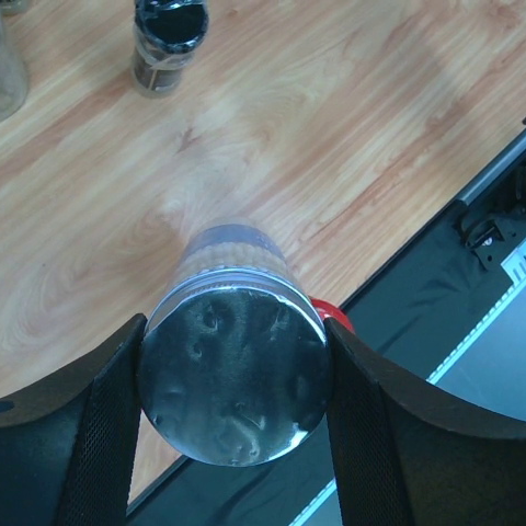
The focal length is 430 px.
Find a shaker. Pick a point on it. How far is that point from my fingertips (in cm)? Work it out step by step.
Where the fingertips would meet: at (236, 325), depth: about 14.9 cm
Shaker: at (236, 366), depth: about 11.7 cm
Forward = object depth - fingertip depth = 11.7 - 14.9 = -3.2 cm
Right of the fingertips: about 0.0 cm
Down from the fingertips: about 0.7 cm
Straight-line distance = sqrt(forward^2 + right^2 + down^2) = sqrt((-3.2)^2 + 0.0^2 + 0.7^2) = 3.3 cm
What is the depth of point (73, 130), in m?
0.322
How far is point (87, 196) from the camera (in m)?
0.329
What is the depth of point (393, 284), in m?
0.417
